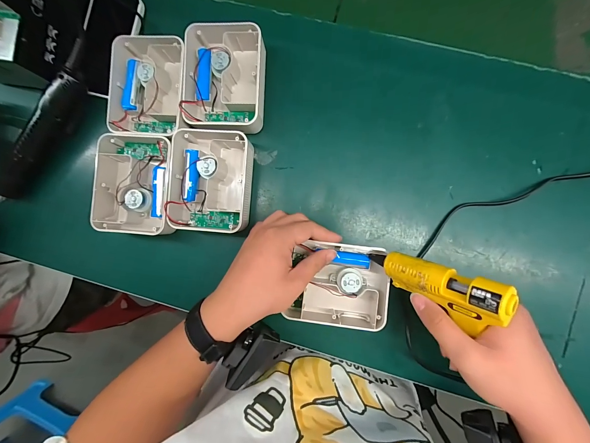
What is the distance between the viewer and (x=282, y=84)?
14.48 inches

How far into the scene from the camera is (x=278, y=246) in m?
0.28

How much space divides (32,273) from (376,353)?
1.980 feet

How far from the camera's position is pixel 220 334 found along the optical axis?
26.6 cm

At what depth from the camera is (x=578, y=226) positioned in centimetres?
34.4

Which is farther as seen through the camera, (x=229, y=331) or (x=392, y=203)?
(x=392, y=203)

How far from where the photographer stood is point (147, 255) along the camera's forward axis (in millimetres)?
393

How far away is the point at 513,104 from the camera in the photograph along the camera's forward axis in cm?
34.7

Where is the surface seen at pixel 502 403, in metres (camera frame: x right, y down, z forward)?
(0.179, 0.156, 0.230)

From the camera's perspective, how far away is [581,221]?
34.5 centimetres

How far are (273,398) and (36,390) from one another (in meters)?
1.44

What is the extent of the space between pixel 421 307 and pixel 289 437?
17.6 centimetres

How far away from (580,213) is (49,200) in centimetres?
73.8

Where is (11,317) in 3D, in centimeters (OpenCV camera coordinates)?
(-52.7, 17.9, 49.8)

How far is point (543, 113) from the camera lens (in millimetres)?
346

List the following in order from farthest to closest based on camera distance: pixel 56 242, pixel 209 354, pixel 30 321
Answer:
pixel 30 321 > pixel 56 242 > pixel 209 354

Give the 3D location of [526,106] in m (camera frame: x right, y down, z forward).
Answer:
(0.301, -0.149, 0.347)

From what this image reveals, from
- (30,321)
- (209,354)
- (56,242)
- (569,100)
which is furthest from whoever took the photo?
(30,321)

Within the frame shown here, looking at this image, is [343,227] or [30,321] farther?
[30,321]

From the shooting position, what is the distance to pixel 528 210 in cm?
34.1

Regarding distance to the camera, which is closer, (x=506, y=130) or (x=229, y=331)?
(x=229, y=331)

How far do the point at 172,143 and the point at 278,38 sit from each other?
20.3 centimetres

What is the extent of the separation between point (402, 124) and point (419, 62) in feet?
0.28
